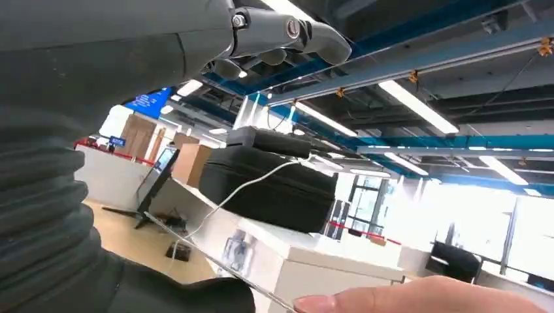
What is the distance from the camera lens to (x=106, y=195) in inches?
50.73

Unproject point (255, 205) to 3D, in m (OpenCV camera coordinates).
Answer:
(-0.049, 0.077, 0.492)

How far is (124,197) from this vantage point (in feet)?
4.351

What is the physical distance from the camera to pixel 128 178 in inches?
53.06

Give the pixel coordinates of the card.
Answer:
[226, 268]

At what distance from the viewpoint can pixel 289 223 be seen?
510 mm

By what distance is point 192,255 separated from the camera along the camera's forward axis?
976 millimetres

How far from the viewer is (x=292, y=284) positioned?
0.324 meters

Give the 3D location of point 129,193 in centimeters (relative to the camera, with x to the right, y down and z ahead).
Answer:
(-73.9, 15.1, 133.8)

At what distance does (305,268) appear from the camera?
327mm

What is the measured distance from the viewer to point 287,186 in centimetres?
50.9
